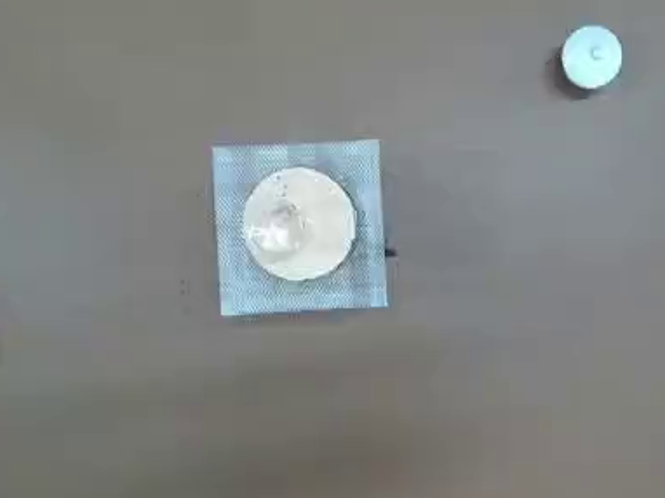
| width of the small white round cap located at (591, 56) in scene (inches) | 2 |
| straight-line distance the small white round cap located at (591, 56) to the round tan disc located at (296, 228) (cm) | 29 |
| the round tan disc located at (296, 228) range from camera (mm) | 498 |
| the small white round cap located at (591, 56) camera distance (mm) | 574 |
